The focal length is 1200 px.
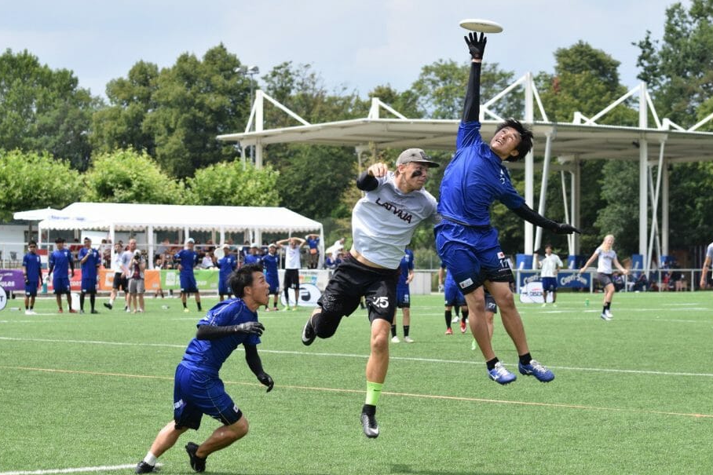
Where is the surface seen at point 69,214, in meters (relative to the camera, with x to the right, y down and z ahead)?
(-11.31, -0.90, 47.37)

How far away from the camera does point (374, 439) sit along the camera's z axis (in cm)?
956

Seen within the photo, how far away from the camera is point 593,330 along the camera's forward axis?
2429cm

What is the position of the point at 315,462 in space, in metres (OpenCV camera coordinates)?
(-0.30, 1.62, 8.61)

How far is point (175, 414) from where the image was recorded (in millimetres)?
8252

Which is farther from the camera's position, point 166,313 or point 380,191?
point 166,313

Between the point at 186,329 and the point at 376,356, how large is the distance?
15.5 m

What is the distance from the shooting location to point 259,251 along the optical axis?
33.6 meters

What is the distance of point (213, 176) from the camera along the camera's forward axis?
214 ft

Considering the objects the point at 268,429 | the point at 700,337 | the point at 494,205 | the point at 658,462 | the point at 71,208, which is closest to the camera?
the point at 658,462

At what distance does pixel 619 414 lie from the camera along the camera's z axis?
36.1 feet

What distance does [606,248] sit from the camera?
95.5 ft

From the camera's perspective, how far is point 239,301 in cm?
839

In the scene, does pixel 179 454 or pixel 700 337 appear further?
pixel 700 337

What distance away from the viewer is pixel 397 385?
1351cm

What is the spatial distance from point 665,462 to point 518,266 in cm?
4830

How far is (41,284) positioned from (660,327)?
68.3ft

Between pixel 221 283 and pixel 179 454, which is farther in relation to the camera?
pixel 221 283

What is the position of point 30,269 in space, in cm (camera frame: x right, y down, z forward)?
(-823, 81, 3032)

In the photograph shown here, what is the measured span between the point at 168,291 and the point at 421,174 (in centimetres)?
3592

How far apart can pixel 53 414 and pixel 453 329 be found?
14.0 metres

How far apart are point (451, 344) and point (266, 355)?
381 centimetres

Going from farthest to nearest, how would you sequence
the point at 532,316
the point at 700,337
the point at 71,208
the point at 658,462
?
the point at 71,208 → the point at 532,316 → the point at 700,337 → the point at 658,462
